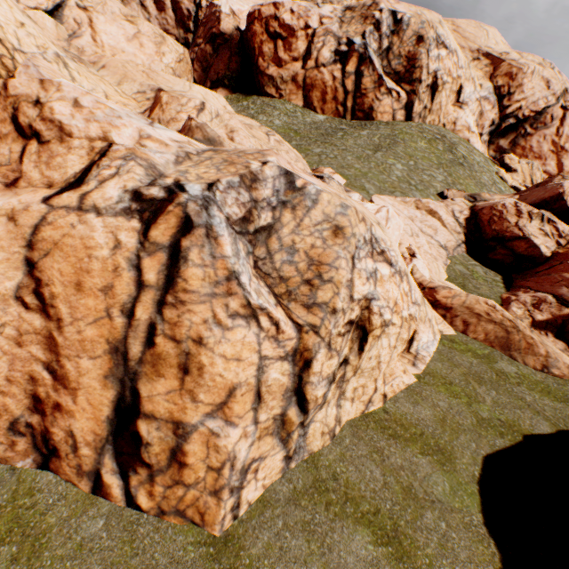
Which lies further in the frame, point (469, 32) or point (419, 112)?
point (469, 32)

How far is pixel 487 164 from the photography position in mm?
41781

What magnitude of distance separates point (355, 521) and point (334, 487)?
2.81 feet

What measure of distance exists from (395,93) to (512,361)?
40.7 m

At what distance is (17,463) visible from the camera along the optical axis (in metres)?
7.42

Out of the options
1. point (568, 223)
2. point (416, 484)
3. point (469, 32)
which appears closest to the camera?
point (416, 484)

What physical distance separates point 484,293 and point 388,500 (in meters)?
15.0

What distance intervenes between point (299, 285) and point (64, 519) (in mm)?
7994

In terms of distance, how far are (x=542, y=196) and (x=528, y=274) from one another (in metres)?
7.12

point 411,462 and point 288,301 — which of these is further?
point 411,462

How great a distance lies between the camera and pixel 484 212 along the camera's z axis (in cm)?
2236

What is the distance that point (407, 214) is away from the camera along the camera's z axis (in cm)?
2172

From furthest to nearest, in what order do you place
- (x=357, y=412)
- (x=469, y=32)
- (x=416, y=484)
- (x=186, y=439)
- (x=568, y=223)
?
(x=469, y=32) → (x=568, y=223) → (x=357, y=412) → (x=416, y=484) → (x=186, y=439)

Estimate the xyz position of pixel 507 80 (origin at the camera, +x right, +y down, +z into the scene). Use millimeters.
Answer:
(38382, -35165, 49031)

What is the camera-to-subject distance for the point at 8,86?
26.4 feet

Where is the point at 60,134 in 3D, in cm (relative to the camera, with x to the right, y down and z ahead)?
(-626, -420, 797)

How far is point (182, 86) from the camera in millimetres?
25875

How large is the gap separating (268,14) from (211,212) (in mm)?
46582

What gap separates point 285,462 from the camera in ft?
26.5

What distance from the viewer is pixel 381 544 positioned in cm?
699

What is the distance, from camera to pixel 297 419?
7.79 metres

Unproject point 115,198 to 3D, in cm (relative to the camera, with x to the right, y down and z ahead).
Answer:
(-420, -213, 706)

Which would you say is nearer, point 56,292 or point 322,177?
point 56,292
